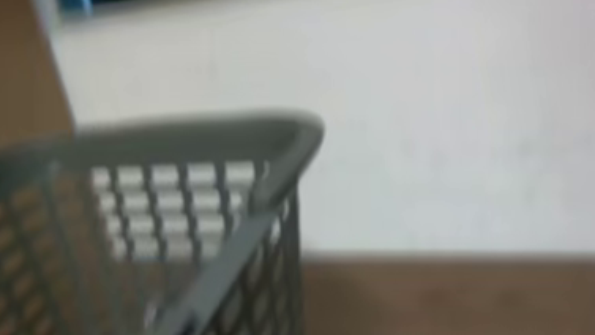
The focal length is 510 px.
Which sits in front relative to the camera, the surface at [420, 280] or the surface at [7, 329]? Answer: It's the surface at [7, 329].
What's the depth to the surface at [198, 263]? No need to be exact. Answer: It's roughly 17 in from the lens.
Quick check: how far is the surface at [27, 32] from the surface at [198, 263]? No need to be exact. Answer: It's about 18 in.
